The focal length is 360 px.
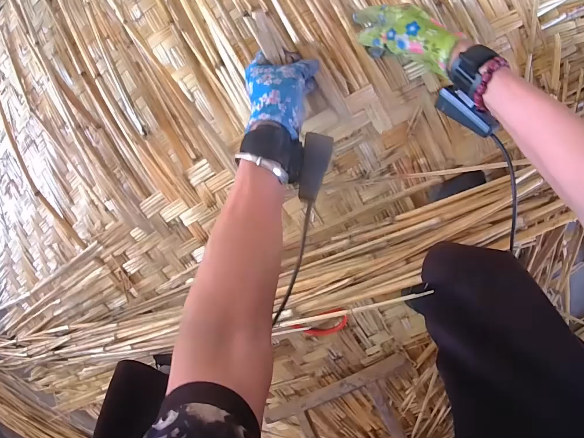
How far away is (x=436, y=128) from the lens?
44.9cm

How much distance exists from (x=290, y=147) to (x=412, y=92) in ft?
0.66

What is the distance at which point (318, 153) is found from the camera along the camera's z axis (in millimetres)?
351

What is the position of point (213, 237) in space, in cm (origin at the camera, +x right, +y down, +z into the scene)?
(-6.4, 1.5, 28.5)

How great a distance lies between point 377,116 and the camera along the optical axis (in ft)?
1.47

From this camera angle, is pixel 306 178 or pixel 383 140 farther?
pixel 383 140

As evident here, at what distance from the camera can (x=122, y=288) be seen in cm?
58.9

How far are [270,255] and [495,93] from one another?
0.24 metres

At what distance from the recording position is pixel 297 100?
0.36 metres

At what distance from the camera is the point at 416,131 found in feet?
1.48

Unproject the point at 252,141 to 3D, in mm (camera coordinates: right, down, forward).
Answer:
(-37, -72, 325)

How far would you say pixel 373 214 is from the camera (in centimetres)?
49.3

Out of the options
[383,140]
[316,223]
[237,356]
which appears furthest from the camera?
[316,223]

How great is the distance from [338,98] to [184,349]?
0.35m

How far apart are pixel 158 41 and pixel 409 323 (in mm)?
603

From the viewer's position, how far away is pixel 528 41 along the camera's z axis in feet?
1.22

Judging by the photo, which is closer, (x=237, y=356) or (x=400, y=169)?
(x=237, y=356)

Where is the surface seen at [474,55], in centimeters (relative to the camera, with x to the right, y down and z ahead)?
(16.2, -14.9, 26.6)

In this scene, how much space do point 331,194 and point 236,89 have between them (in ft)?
0.63

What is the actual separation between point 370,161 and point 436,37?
0.21 m

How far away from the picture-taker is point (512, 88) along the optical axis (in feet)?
0.80

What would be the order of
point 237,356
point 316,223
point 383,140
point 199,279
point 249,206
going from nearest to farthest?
1. point 237,356
2. point 199,279
3. point 249,206
4. point 383,140
5. point 316,223

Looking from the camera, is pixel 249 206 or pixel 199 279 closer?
pixel 199 279
